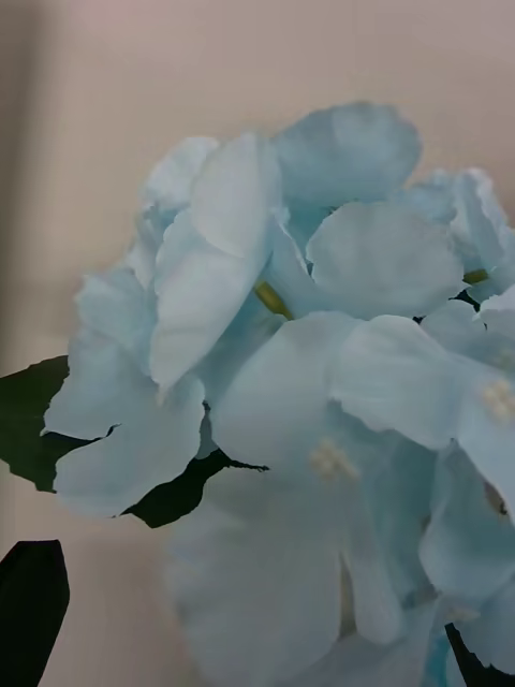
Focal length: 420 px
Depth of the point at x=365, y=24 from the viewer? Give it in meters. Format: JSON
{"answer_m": 0.167}
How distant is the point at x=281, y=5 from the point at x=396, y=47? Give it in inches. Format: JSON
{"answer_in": 1.9}
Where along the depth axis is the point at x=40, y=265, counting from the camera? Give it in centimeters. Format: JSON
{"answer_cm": 14.7}
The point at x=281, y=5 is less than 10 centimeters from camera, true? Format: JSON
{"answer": false}
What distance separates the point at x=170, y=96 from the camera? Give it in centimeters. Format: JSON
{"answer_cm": 15.5}
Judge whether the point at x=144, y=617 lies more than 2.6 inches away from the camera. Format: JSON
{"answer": true}
